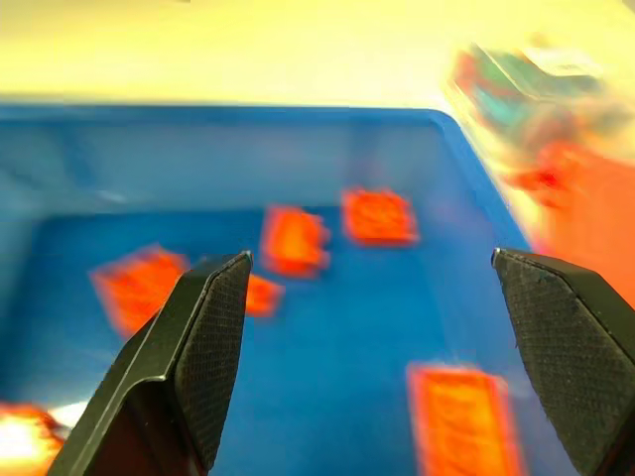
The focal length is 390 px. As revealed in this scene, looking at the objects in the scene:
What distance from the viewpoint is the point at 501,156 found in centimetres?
28.1

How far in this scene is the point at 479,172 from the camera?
0.621ft

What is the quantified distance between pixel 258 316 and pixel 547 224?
17.9cm

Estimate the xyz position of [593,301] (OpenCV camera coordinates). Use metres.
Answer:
(0.051, 0.012, 0.070)

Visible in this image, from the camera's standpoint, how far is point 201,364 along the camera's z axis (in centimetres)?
6.8

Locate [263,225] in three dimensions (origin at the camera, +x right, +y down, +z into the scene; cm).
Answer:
(-2.7, -0.7, 21.9)

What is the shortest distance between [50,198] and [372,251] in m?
0.174

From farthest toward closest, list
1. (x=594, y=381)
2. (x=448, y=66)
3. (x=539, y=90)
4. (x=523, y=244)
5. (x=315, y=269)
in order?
(x=448, y=66)
(x=539, y=90)
(x=315, y=269)
(x=523, y=244)
(x=594, y=381)

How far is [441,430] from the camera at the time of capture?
15.5cm

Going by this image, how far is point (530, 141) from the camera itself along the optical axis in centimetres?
27.8

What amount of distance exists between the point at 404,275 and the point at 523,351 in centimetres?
12.1

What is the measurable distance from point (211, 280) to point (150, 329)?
0.051 ft

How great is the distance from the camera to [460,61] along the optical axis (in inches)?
12.06

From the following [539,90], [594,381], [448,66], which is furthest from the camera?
[448,66]

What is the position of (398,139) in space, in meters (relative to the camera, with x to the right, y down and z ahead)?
(0.048, -0.055, 0.217)

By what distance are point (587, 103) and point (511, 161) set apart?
0.082 m

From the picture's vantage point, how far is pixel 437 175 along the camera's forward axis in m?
0.210

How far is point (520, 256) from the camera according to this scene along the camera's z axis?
0.092 metres

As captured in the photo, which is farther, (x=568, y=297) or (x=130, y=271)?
(x=130, y=271)

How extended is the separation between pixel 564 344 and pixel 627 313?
0.041 feet

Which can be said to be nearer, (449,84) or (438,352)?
(438,352)

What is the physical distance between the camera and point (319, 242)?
0.217 meters
